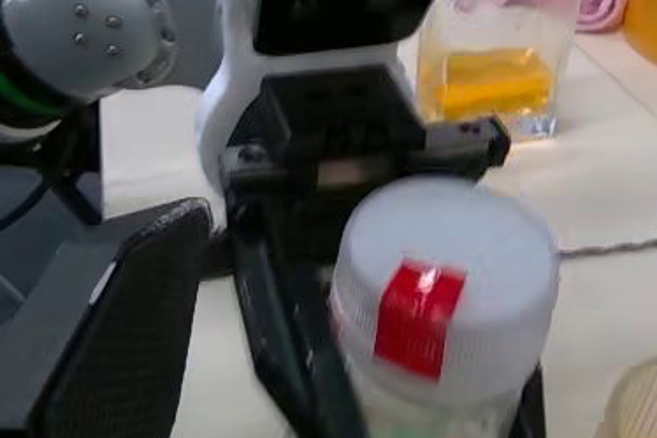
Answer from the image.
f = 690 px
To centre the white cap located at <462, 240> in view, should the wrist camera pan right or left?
right
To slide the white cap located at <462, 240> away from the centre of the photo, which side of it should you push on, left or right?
left
